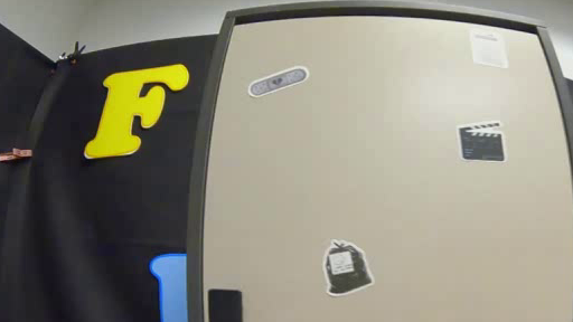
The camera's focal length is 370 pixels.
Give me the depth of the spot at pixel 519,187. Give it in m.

0.279m

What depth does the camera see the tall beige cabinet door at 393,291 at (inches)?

10.6in

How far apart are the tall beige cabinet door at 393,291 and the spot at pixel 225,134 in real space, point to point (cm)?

23.1cm

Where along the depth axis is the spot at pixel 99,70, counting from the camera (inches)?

40.2in

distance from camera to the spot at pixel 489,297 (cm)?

25.0cm

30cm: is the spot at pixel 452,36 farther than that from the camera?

yep

